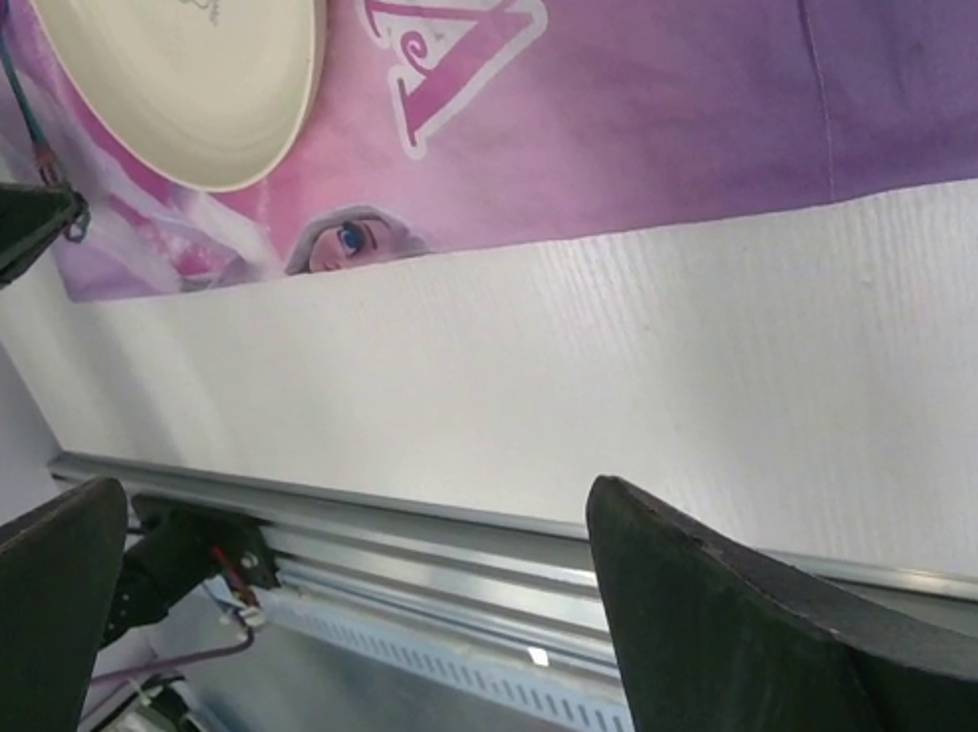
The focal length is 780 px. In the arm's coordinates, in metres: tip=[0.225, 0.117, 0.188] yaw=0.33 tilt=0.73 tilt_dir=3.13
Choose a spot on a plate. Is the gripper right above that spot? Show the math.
Plate: at (179, 2)
Spot straight below the gripper: (697, 199)
Gap right in the picture: about -0.255 m
Gap up in the picture: about 0.025 m
Picture right, in the arm's axes = (cos(yaw), sin(yaw)) = (cos(0.33), sin(0.33)) = (0.946, 0.324)
Picture up, in the arm's axes = (-sin(yaw), cos(yaw)) = (-0.324, 0.946)
Move = gap right * picture right + gap up * picture up = -0.255 * (0.946, 0.324) + 0.025 * (-0.324, 0.946) = (-0.249, -0.059) m
New position = tip + move = (0.225, 0.117) + (-0.249, -0.059) = (-0.024, 0.058) m
Length of the move = sqrt((-0.249)^2 + (-0.059)^2) = 0.256 m
Lined up (within 0.02 m)? 0.256 >= 0.02, so no
